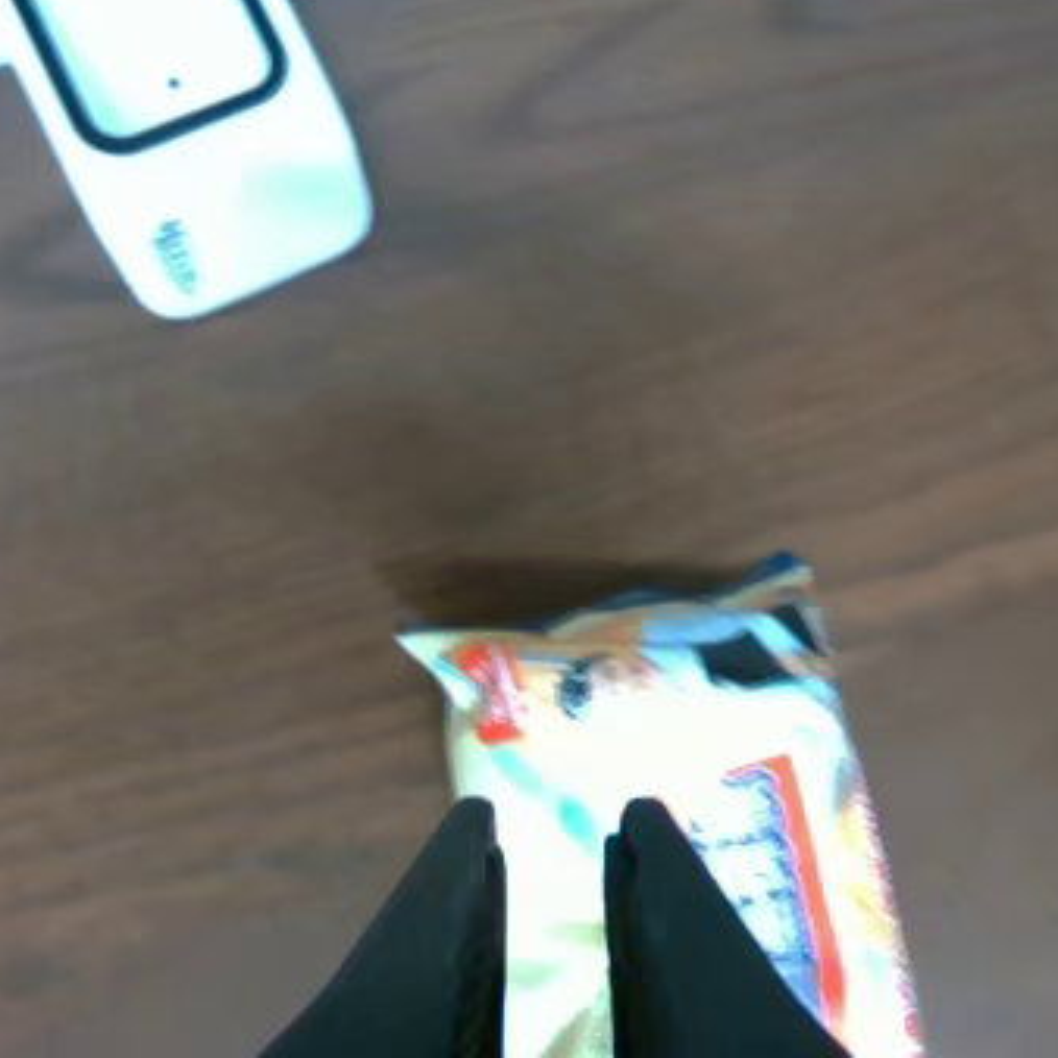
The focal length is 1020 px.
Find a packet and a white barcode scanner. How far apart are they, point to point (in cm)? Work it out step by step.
Packet: at (662, 699), depth ≈ 27.2 cm
White barcode scanner: at (183, 101), depth ≈ 32.8 cm
Offset in the image plane ≈ 23.5 cm
Depth offset = 32.8 − 27.2 = 5.6 cm
Distance = √(offset in the image plane² + depth offset²) = √(23.5² + 5.6²) = 24.2 cm
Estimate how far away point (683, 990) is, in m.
0.063
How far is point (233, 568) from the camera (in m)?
0.335
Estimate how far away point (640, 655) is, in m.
0.277
